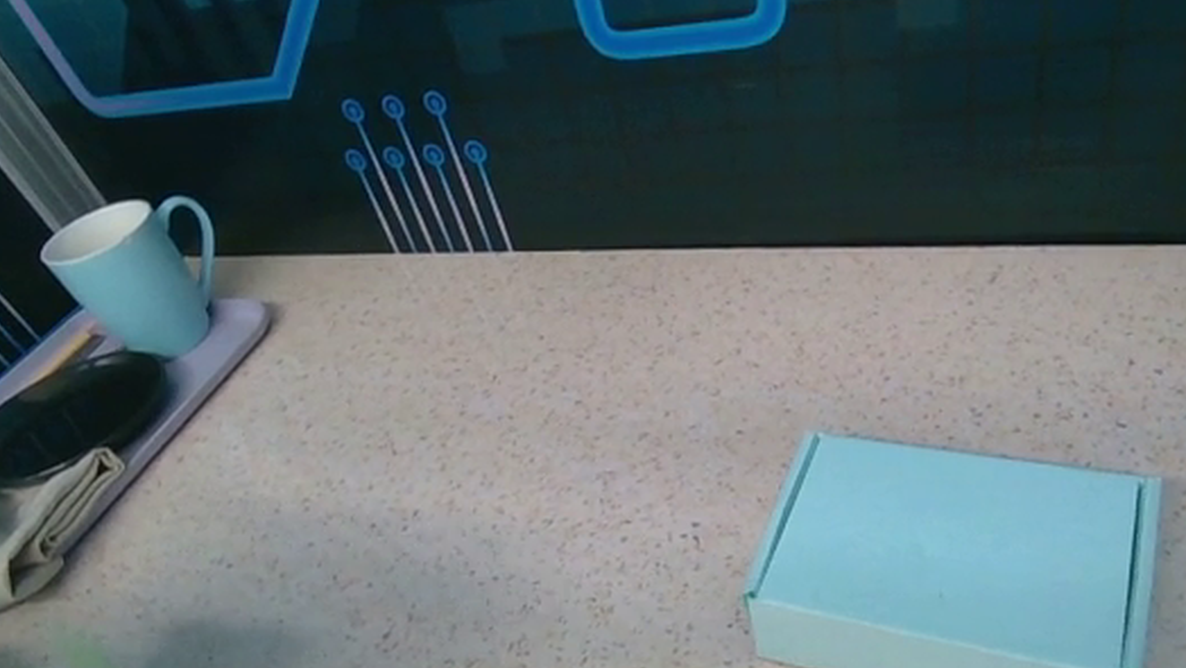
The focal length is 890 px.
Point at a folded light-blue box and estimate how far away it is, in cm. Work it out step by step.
Location: (956, 580)
Opposite edges: (766, 537), (1148, 613)
Size in pixels = √((1148 − 766)² + (613 − 537)²) = 389 px
Real size ≈ 15.3 cm
Depth = focal length × real size / size in pixels = 890 × 15.3 / 389 = 35.0 cm
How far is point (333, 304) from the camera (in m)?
0.712
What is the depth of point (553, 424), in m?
0.548
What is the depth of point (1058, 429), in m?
0.459
